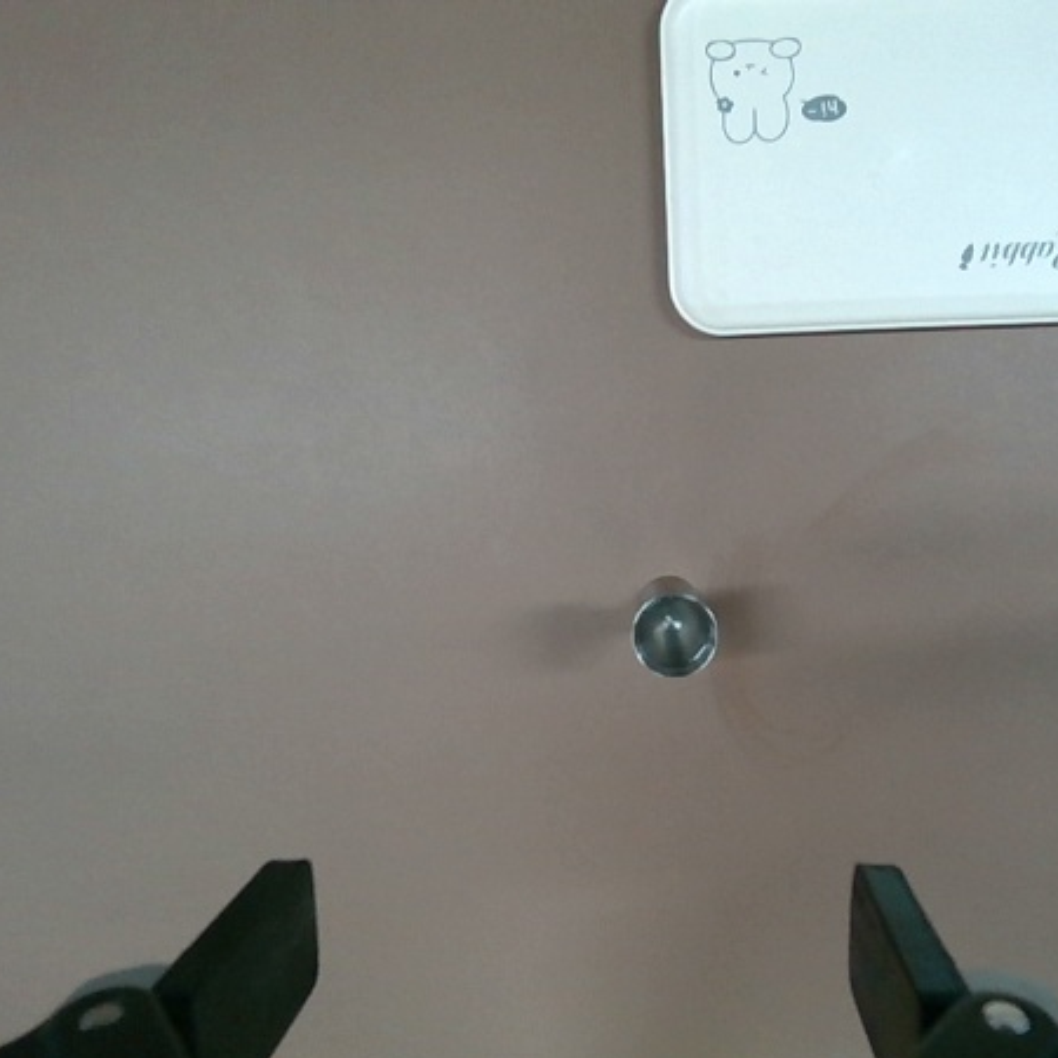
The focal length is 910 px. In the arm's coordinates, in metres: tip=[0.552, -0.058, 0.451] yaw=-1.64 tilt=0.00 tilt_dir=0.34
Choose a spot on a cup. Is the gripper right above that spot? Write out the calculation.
Cup: pixel (673, 635)
Spot straight below the gripper: (626, 609)
Error right in the picture ≈ 0.028 m
Error up in the picture ≈ -0.002 m
Picture right, in the arm's axes = (cos(yaw), sin(yaw)) = (cos(-1.64), sin(-1.64)) = (-0.069, -0.998)
Picture up, in the arm's axes = (-sin(yaw), cos(yaw)) = (0.998, -0.069)
Move = error right × picture right + error up × picture up = 0.028 × (-0.069, -0.998) + (-0.002) × (0.998, -0.069) = (-0.004, -0.028) m
Goal = tip + move = (0.552, -0.058) + (-0.004, -0.028) = (0.548, -0.086) m
Length of the move = √((-0.004)² + (-0.028)²) = 0.028 m
Lined up (within 0.02 m)? 0.028 ≥ 0.02, so no
